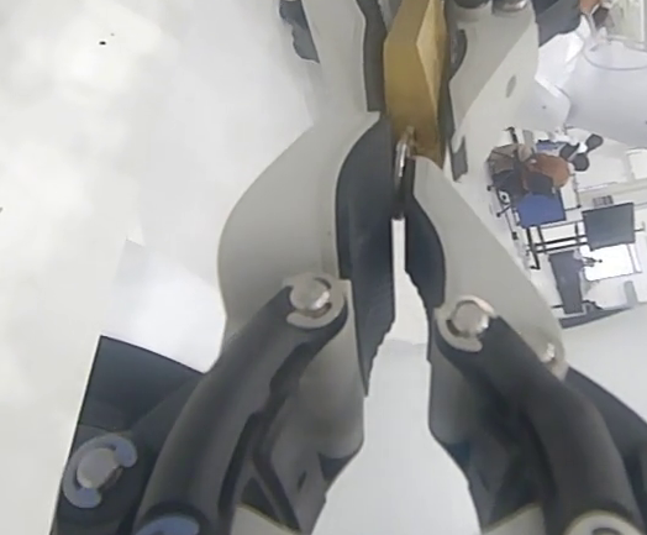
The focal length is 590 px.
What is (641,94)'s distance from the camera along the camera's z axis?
49.0 cm

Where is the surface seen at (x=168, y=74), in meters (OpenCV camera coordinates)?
(-0.098, -0.121, 0.373)

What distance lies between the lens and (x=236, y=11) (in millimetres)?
1758

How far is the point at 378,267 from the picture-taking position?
4.65 inches

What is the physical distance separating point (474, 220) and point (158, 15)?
1.086ft

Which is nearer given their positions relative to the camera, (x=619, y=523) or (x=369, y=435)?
(x=619, y=523)

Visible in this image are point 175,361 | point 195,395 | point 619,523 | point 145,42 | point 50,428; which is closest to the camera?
point 619,523

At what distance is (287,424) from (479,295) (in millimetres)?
35

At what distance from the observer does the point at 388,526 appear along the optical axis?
423 mm

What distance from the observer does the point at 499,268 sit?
0.330 ft

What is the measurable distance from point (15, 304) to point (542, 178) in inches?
208.43

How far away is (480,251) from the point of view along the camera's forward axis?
0.10m

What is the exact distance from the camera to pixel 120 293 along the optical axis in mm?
687

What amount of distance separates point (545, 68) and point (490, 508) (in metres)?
0.48

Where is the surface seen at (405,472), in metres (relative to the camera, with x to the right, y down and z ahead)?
(0.058, 0.141, 0.430)

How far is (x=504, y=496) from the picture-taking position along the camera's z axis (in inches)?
3.35

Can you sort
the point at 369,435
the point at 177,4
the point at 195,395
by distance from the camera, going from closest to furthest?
the point at 195,395 < the point at 177,4 < the point at 369,435

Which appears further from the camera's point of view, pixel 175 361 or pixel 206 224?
pixel 206 224

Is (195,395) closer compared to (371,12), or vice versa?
(195,395)

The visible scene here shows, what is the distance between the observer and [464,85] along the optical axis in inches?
4.95

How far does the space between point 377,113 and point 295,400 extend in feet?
0.23

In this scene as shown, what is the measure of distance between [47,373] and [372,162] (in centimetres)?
21.2

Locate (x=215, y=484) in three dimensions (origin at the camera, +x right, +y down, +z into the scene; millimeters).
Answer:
(-12, 25, 74)
